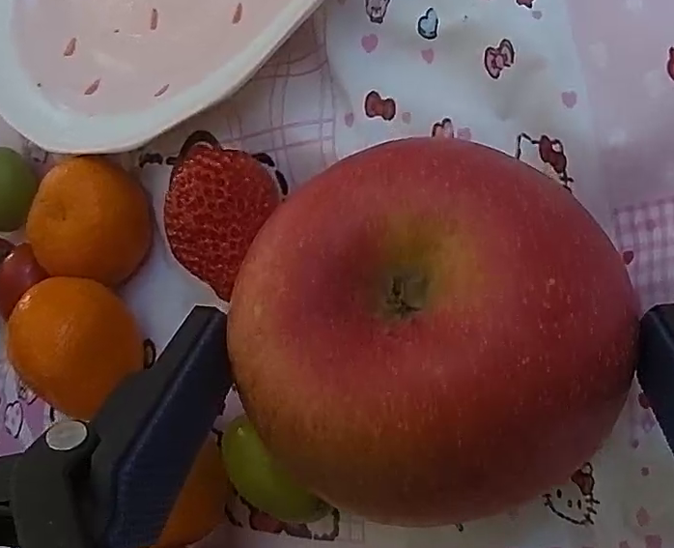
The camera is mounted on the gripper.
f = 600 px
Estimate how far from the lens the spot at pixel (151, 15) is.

20.2 cm

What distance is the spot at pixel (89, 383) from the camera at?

16.0 cm

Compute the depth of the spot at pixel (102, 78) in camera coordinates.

20.4 cm

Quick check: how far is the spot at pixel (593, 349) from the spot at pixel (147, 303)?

14.0 cm

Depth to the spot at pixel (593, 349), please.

9.3 cm

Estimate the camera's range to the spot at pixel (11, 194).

20.3 cm

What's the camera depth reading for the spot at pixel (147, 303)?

18.7 cm

